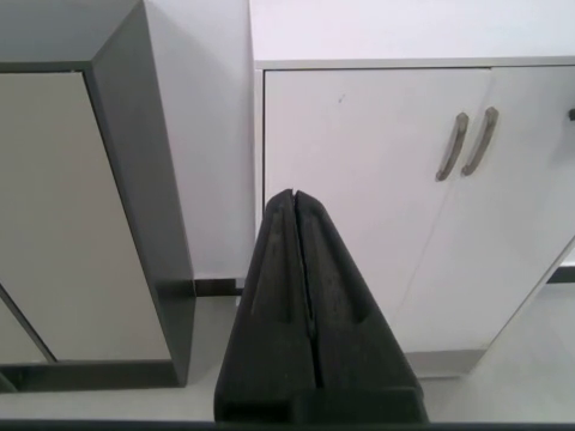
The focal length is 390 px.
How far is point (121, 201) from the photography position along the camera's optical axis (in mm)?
524

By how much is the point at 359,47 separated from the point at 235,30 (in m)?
0.294

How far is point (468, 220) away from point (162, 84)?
1.853ft

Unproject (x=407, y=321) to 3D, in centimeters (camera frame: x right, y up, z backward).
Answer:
(23.3, -20.7, -77.6)

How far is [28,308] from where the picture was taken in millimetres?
658

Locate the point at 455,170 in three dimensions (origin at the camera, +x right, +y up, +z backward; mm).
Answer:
(220, 59, -529)

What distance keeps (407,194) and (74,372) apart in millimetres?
842

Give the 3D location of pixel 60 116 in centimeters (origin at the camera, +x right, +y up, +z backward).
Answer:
(-26.0, 11.3, -43.2)

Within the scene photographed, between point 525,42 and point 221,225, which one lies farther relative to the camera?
point 221,225

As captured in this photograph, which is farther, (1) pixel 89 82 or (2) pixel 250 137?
(2) pixel 250 137

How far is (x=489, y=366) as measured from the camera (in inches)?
39.50

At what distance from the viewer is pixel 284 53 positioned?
42.8 centimetres

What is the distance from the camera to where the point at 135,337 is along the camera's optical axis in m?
0.745

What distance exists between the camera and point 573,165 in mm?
542

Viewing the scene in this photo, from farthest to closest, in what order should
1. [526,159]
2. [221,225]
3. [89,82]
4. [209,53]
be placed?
1. [221,225]
2. [209,53]
3. [526,159]
4. [89,82]

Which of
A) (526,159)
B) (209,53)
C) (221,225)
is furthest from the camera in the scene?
(221,225)

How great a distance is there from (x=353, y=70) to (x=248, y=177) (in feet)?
1.489

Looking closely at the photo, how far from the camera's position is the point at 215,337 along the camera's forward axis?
1007 mm

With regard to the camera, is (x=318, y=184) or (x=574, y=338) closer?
(x=318, y=184)

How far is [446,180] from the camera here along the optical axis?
0.539 metres

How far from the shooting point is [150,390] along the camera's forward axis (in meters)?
0.894

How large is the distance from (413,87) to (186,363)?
30.81 inches

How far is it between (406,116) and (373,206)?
0.455 ft
